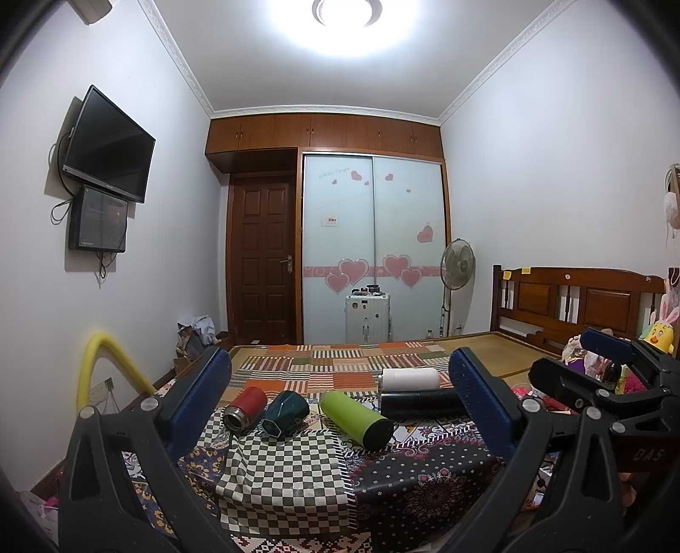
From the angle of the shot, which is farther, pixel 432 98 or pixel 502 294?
pixel 432 98

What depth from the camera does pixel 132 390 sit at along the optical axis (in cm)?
105.4

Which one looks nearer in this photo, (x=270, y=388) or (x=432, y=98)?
(x=270, y=388)

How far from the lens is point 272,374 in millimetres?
1144

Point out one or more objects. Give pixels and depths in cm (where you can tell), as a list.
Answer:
- green cup (355, 418): 40.0 cm
- red cup (245, 409): 42.9 cm
- white cup (410, 378): 52.5 cm
- dark teal faceted cup (284, 414): 41.7 cm
- wooden headboard (570, 302)
- yellow foam tube (91, 365)

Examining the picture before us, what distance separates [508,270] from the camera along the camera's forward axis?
1.607 m

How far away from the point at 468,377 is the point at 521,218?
6.151ft

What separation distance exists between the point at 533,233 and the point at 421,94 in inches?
66.15

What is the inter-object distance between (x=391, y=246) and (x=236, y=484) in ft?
7.873

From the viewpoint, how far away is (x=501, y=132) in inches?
59.30

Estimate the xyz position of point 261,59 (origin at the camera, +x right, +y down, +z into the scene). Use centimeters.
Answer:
(-62.8, -171.7, 149.0)

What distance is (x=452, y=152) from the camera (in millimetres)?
2312

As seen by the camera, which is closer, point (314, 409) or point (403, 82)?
point (314, 409)

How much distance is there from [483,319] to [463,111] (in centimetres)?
196.1

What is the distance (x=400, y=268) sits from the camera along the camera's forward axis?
98.84 inches

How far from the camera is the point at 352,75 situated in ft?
5.881

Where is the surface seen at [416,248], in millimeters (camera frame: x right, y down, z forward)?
(763, -256, 2523)

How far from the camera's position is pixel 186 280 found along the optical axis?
2053 millimetres
